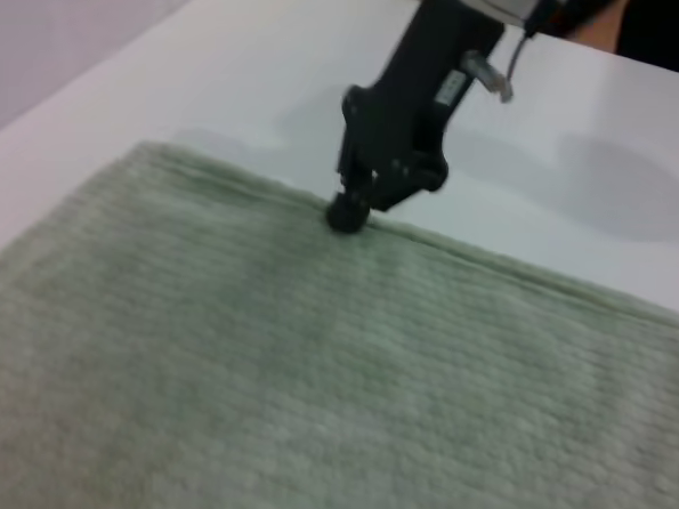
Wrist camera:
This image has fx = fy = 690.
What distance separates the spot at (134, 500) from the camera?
28.0cm
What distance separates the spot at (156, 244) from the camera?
38.7cm
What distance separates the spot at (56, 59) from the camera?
48.3cm
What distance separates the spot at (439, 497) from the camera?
30.1cm
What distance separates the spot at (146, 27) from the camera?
57.8cm
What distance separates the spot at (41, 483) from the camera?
27.9cm
